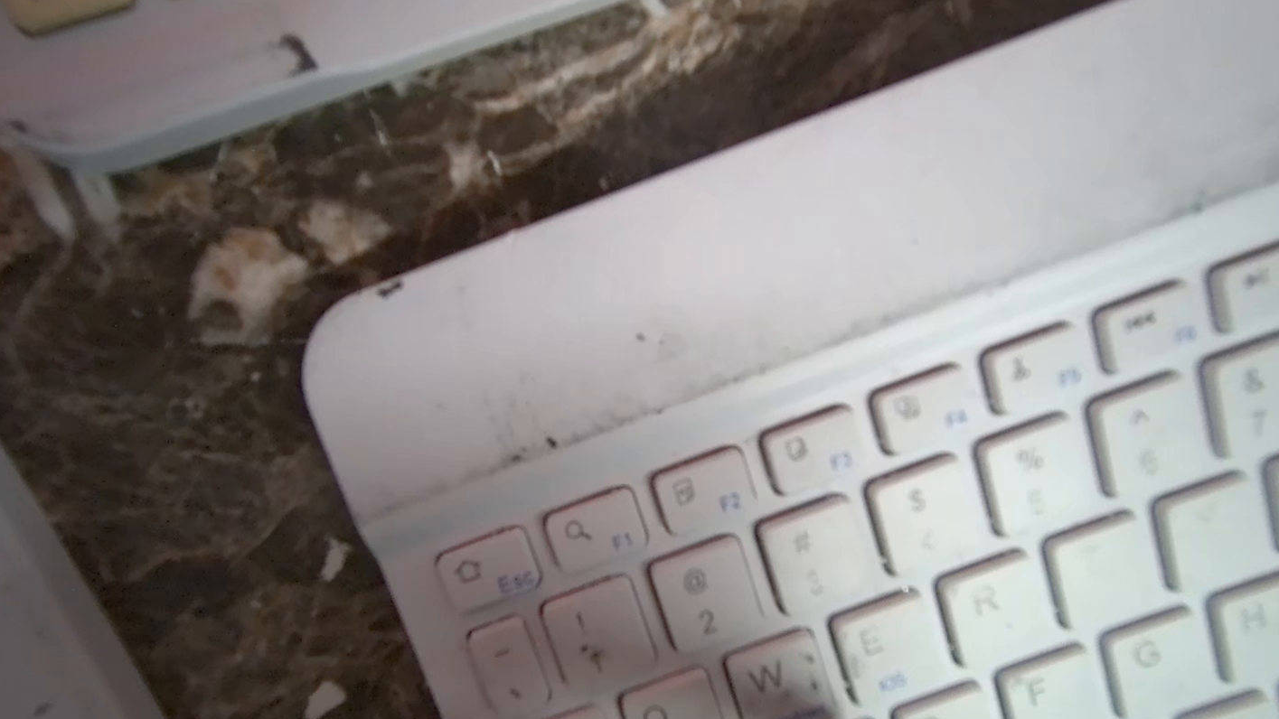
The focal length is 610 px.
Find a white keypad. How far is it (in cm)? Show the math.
Location: (775, 671)
Edge pixels: (736, 701), (825, 671)
Size in the image = √((825 - 736)² + (701 - 671)²) = 94 px
Real size ≈ 1.4 cm
Distance from the camera = focal length · real size / size in the image = 610 · 1.4 / 94 = 9.1 cm
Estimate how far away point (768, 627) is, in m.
0.089
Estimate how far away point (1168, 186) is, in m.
0.088
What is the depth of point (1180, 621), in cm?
9.3
